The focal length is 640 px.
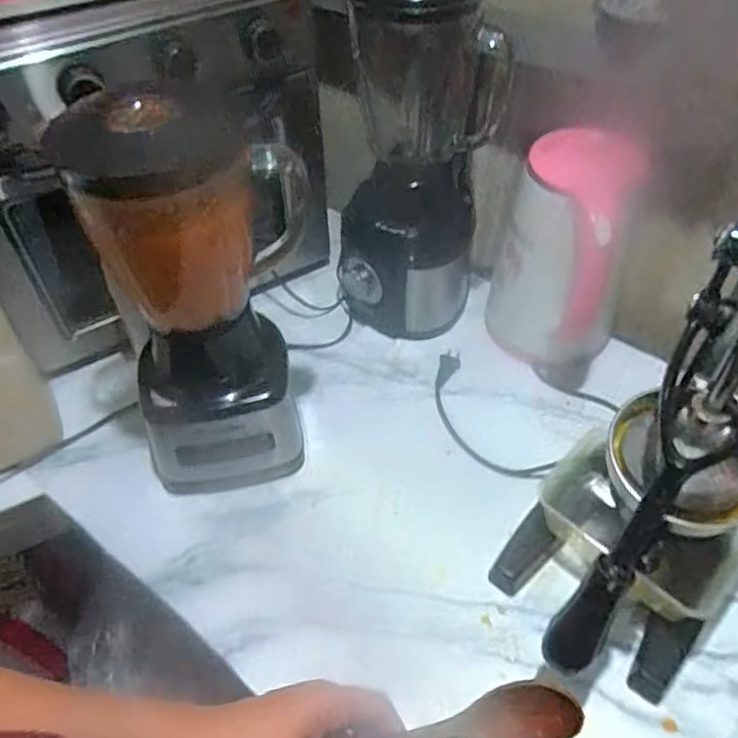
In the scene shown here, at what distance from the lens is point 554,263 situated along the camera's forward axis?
72.0 centimetres

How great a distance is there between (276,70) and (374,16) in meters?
0.180

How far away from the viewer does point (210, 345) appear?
618 millimetres

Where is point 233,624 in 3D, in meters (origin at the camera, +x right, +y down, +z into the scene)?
(-0.128, 0.242, 0.607)

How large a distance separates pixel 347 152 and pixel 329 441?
0.504 m

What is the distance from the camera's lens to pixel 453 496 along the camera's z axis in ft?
2.278

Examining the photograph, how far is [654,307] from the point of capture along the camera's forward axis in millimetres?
831

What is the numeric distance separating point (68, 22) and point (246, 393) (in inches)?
15.33

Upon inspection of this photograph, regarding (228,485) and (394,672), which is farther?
(228,485)

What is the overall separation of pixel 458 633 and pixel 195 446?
0.315m

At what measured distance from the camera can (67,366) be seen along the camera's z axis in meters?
0.824

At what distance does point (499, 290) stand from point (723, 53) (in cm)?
34.2

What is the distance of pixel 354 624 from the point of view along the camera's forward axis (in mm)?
606

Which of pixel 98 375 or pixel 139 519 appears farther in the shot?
pixel 98 375

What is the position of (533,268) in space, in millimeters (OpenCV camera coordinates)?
(194, -119, 753)

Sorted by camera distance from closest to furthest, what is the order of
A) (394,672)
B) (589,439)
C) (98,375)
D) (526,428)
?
(394,672) < (589,439) < (526,428) < (98,375)

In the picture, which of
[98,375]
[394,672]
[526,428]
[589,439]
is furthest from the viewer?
[98,375]

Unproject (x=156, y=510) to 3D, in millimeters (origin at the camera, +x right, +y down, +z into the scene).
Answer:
(-232, 154, 696)

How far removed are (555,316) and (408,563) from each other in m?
0.330

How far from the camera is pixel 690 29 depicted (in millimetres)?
598

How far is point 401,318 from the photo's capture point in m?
0.836

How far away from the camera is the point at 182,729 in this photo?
0.371 meters

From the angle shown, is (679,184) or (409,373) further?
(409,373)
